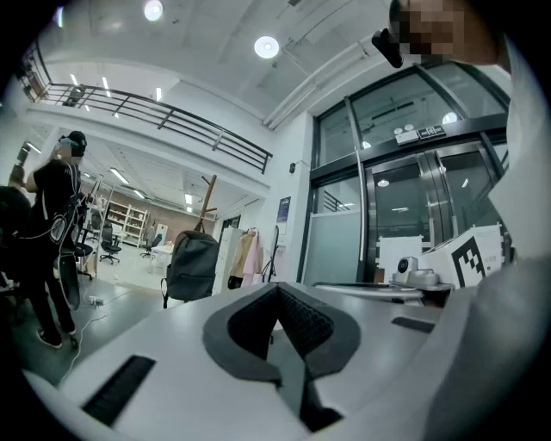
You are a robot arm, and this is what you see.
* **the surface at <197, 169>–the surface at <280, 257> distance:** 228 centimetres
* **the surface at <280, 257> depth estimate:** 202 centimetres
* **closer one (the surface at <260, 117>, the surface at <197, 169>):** the surface at <197, 169>
